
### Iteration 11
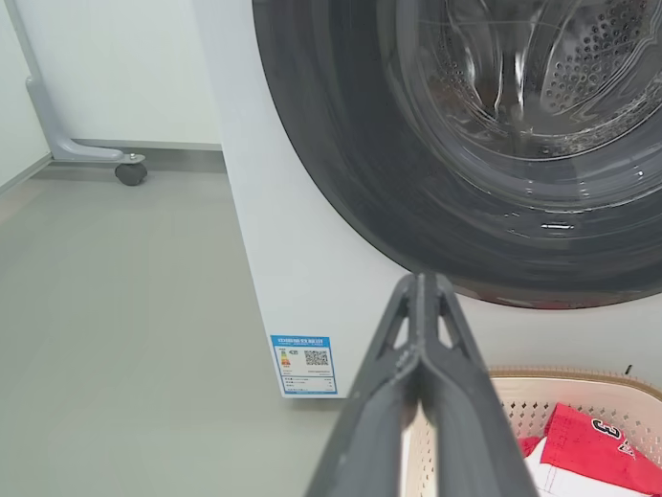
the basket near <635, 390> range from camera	431 mm
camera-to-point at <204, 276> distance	868 mm
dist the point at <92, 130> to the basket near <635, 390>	1176 mm

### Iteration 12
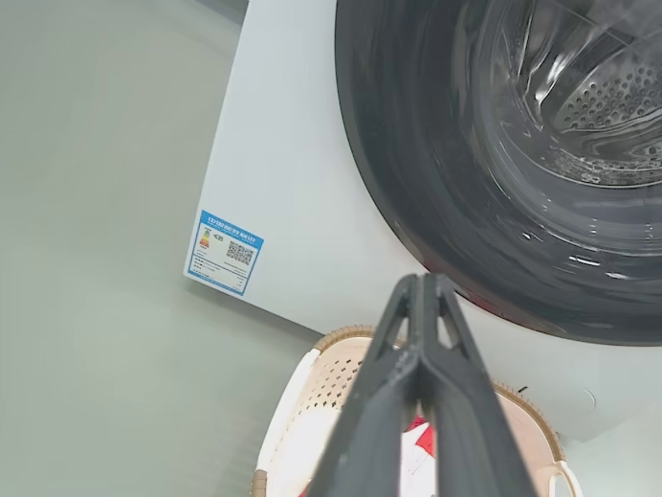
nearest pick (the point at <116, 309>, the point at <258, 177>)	The point at <258, 177>
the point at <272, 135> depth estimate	421 mm
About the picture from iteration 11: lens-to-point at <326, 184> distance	402 mm

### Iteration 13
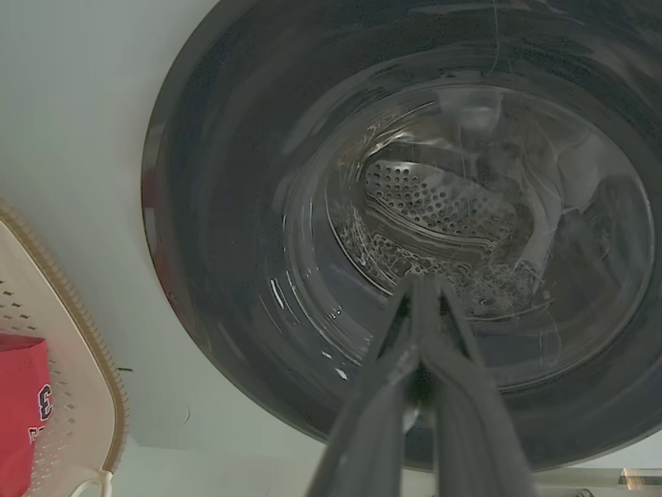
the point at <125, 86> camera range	353 mm
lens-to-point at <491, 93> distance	299 mm
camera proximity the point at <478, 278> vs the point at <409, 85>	The point at <409, 85>
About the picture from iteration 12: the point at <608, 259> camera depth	398 mm
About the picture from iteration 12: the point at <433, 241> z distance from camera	412 mm
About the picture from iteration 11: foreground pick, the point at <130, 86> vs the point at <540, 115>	The point at <540, 115>
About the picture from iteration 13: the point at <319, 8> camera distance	279 mm
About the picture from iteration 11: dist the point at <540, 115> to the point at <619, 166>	88 mm
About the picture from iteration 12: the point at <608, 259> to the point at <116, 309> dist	518 mm
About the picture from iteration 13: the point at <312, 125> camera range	336 mm
